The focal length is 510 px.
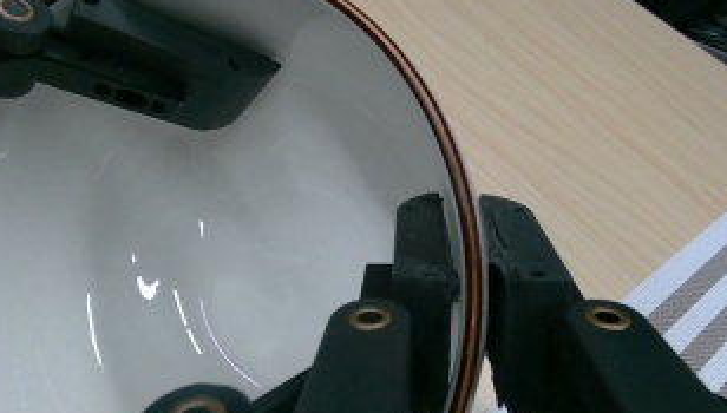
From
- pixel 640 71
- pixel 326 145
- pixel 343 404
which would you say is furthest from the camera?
pixel 640 71

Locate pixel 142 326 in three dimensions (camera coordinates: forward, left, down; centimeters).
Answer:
(16.5, 6.7, 3.7)

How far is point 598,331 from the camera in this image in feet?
0.21

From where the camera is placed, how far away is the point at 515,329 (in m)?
0.07

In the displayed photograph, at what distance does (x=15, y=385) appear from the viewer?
0.13 metres

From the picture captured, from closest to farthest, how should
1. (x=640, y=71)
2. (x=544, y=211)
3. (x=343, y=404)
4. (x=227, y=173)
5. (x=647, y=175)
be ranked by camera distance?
(x=343, y=404), (x=227, y=173), (x=544, y=211), (x=647, y=175), (x=640, y=71)

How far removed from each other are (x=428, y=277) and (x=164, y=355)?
122mm

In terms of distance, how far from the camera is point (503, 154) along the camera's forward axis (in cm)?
31.2

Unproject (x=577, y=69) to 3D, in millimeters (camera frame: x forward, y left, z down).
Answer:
(383, -166, -106)

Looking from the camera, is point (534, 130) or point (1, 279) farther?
point (534, 130)

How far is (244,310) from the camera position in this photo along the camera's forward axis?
0.17 m

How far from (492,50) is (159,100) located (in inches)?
12.77

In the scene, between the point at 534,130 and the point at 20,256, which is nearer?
the point at 20,256

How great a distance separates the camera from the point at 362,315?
0.233 feet

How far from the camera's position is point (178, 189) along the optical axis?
6.25 inches

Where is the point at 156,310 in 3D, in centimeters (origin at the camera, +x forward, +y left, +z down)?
(16.6, 6.3, 3.2)

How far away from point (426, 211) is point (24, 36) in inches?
3.08

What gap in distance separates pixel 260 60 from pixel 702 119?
38.2cm

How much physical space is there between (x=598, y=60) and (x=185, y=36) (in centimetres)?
38.1

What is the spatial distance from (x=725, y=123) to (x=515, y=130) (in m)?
0.18

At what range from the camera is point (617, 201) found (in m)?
0.30

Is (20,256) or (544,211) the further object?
(544,211)

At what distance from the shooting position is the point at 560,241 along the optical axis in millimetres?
274
